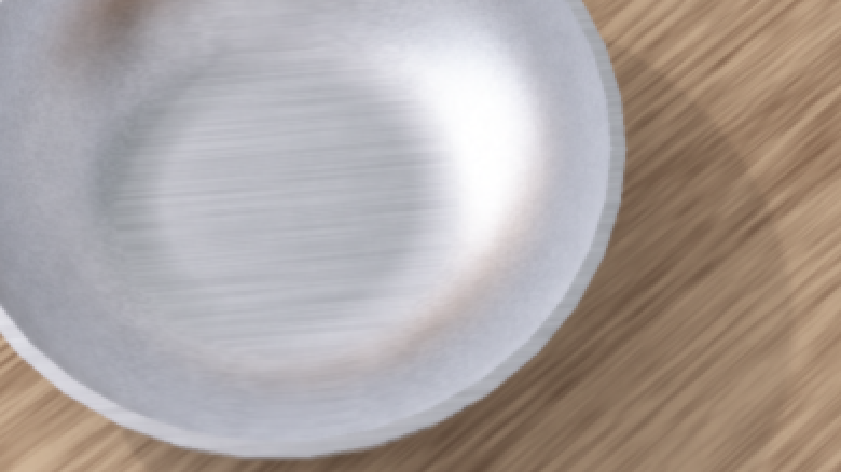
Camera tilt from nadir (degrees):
25 deg
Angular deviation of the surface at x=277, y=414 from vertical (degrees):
48 deg
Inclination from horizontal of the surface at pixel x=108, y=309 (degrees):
33 deg
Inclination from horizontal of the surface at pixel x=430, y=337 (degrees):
32 deg
